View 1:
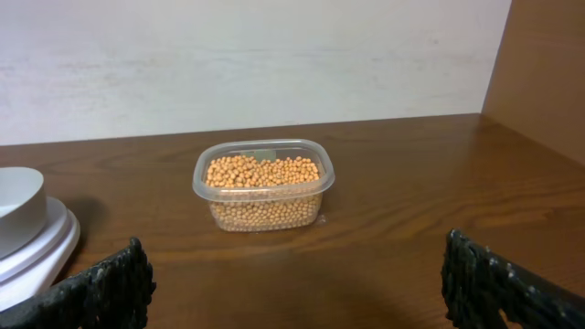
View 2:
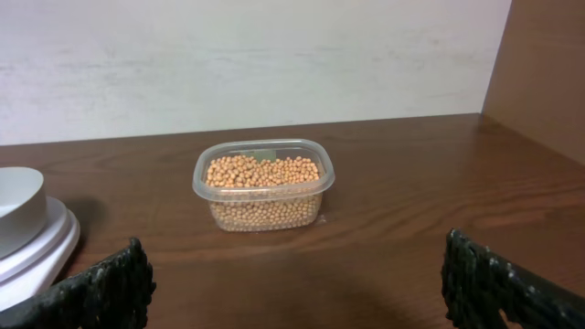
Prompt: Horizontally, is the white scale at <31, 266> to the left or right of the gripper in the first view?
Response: Left.

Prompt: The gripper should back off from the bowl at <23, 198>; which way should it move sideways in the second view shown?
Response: Right.

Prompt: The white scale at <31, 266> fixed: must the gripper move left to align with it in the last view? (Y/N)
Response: Y.

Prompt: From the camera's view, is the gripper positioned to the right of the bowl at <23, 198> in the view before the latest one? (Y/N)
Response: Y.

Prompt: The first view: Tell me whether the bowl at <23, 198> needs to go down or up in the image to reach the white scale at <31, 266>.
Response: Down.

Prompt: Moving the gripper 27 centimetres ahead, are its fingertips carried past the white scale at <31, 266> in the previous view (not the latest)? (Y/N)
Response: Y.

